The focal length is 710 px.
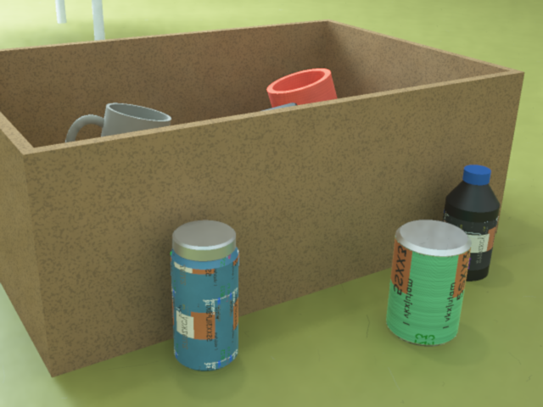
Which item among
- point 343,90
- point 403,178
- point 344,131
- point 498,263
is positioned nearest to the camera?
point 344,131

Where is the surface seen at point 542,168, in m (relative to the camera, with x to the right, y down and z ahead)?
(0.452, -0.059, 1.178)

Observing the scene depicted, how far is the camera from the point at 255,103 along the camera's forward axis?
1.135 metres

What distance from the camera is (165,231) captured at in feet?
2.177

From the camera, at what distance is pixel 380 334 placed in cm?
73.0

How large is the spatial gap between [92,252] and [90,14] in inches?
77.08

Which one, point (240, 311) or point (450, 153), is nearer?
point (240, 311)

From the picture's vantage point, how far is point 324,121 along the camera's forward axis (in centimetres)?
71.9

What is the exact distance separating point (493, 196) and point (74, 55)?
0.570 meters

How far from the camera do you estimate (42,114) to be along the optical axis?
0.956 meters

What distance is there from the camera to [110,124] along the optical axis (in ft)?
2.507

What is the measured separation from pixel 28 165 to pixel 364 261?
41.2 centimetres

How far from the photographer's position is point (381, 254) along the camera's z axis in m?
0.841

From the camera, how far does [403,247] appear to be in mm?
683

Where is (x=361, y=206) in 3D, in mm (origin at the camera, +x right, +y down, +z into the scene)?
(101, 3, 793)

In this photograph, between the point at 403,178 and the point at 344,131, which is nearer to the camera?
the point at 344,131

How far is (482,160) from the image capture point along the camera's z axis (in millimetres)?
879

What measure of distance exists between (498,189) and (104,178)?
1.760 feet

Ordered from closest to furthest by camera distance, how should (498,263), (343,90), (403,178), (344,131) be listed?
(344,131) → (403,178) → (498,263) → (343,90)

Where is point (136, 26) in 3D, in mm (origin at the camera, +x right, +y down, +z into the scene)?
(-427, -558, 2230)

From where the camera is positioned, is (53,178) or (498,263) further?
(498,263)

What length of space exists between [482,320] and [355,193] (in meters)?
0.192

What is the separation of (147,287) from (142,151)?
13.8 cm
